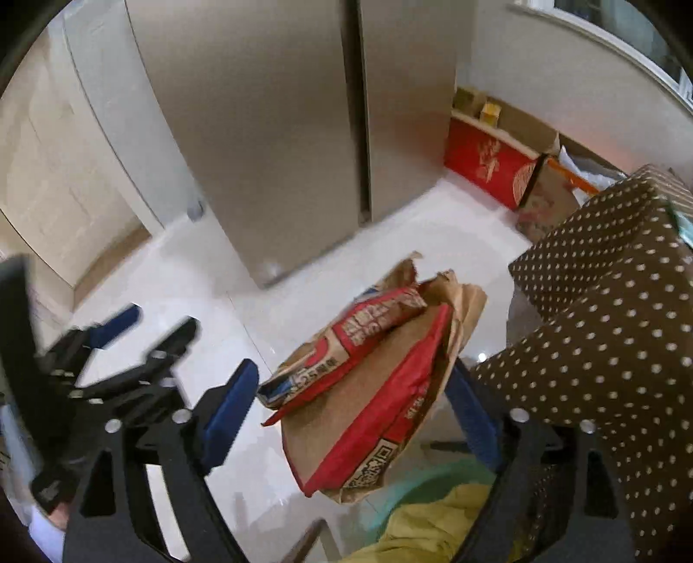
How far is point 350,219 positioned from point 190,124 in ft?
2.037

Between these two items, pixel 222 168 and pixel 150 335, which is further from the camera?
pixel 150 335

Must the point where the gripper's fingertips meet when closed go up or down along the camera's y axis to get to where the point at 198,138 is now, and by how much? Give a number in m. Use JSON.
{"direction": "up", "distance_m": 0.337}

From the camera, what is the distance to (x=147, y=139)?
761 millimetres

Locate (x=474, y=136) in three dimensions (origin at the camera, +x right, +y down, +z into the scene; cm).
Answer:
(53.6, -65.2, 90.4)

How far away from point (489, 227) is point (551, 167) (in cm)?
37.8

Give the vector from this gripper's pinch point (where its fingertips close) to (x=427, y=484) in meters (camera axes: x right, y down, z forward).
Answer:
(0.164, 0.373, 0.305)

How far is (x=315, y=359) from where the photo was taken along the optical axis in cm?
10.6

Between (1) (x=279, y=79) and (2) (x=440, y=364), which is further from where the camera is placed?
(1) (x=279, y=79)

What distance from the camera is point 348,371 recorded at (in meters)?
0.107

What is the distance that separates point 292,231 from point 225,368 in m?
0.477

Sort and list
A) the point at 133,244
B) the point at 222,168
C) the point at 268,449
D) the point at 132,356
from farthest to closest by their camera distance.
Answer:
the point at 133,244
the point at 132,356
the point at 268,449
the point at 222,168

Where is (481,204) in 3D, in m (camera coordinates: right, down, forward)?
(0.593, -0.381, 1.041)

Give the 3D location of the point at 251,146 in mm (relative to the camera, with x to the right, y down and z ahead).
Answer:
(-214, -316, 498)

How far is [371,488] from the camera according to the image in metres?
0.090

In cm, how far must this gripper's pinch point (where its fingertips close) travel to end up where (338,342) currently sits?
2.9

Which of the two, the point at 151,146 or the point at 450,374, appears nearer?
the point at 450,374

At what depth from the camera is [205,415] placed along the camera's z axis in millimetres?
67

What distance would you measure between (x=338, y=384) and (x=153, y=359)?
0.104 meters

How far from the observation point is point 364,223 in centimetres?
98.1

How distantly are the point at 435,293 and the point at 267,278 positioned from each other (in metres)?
0.791

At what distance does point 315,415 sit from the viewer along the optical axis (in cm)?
10.6

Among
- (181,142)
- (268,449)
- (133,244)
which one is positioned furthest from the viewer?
(133,244)

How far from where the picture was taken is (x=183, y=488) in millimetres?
40

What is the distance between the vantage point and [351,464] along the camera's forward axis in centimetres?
8.3

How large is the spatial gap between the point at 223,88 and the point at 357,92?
352 millimetres

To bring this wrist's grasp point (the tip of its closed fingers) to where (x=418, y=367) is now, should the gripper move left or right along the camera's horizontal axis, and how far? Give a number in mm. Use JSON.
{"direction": "right", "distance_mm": 23}
